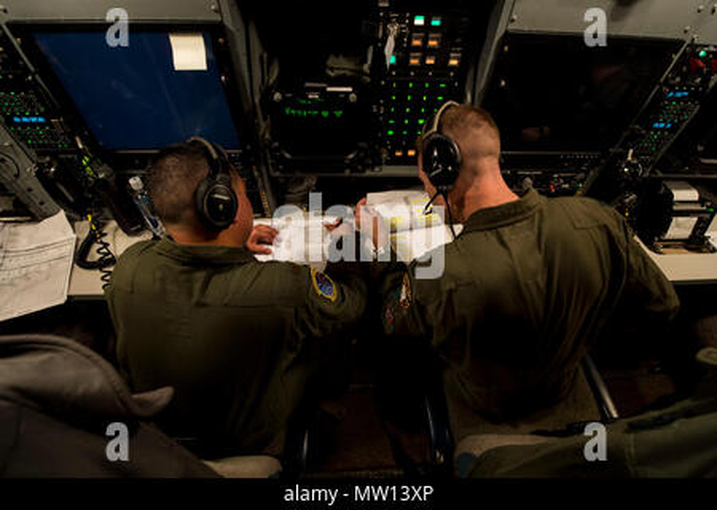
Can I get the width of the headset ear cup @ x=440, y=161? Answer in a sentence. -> In reality, the headset ear cup @ x=440, y=161 is 3.1 inches wide.
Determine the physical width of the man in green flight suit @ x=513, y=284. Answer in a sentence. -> The breadth of the man in green flight suit @ x=513, y=284 is about 20.7 inches.
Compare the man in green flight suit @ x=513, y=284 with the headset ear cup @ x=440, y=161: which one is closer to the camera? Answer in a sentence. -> For the man in green flight suit @ x=513, y=284 versus the headset ear cup @ x=440, y=161, closer to the camera is the man in green flight suit.
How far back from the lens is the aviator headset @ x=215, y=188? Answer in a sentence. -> The camera sees the aviator headset @ x=215, y=188 at a depth of 29.2 inches.
